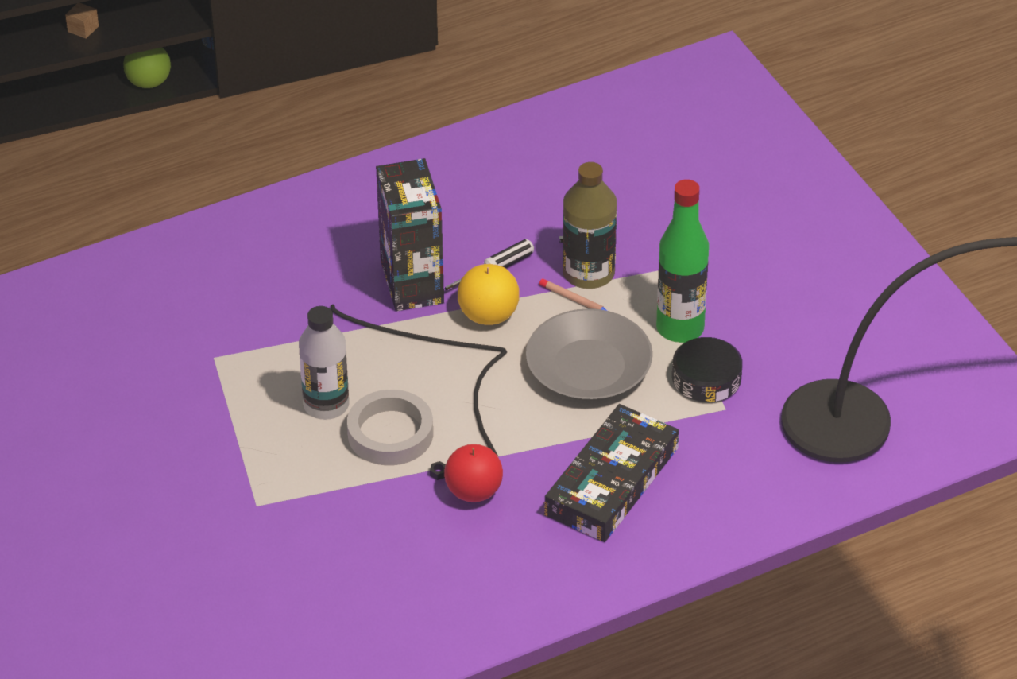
<question>Depth comparison between the spot at 342,148 and the bottle at 323,366: which is farther? Tell me briefly.</question>
<answer>It's the spot at 342,148.</answer>
<question>What depth does the camera see the pen at 570,295 at? Roughly is fine. Tell me briefly.</question>
<answer>The camera is 3.8 meters from the pen at 570,295.</answer>
<question>Work out how far the screwdriver at 506,257 is from the camera's viewpoint. Roughly is fine. Tell me briefly.</question>
<answer>Depth: 3.8 meters.</answer>
<question>When you look at this photo, can you tell me which of the two, the spot at 918,517 or the spot at 637,413, is positioned farther away from the camera that took it? Tell me briefly.</question>
<answer>My answer is the spot at 918,517.</answer>
<question>how far apart the pen at 570,295 and the screwdriver at 506,257
Roughly is fine. Tell me briefly.</question>
<answer>Around 0.1 meters.</answer>
<question>Estimate the camera's range to the spot at 463,570. Roughly is fine. Tell me briefly.</question>
<answer>Maybe 3.5 meters.</answer>
